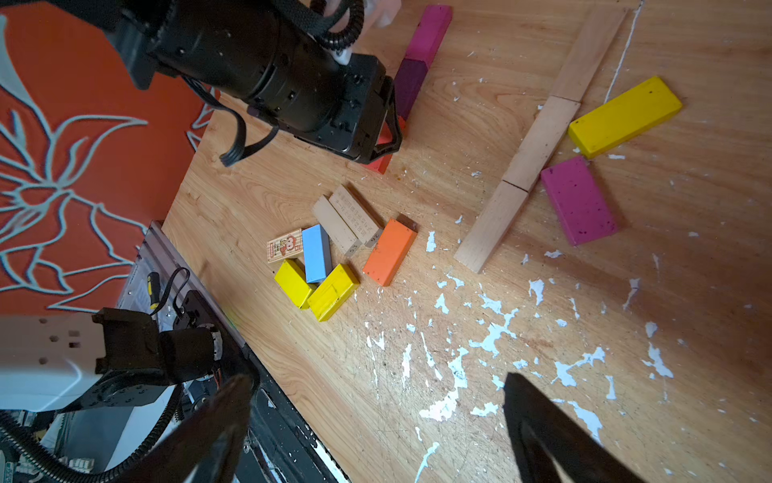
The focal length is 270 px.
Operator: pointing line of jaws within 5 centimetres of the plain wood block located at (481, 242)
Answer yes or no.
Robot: No.
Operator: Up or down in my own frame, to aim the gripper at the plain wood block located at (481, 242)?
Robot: It's down.
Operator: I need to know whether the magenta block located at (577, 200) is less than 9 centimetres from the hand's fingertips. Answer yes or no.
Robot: No.
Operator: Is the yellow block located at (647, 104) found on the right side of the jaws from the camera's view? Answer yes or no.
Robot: Yes.
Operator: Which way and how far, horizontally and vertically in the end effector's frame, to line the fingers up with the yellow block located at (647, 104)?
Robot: The gripper should go 19.6 centimetres right and 7.9 centimetres up.
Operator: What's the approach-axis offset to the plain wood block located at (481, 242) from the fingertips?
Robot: Estimated 14.5 centimetres.
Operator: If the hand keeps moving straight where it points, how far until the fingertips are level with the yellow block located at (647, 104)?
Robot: Roughly 15.5 centimetres ahead of the tips.
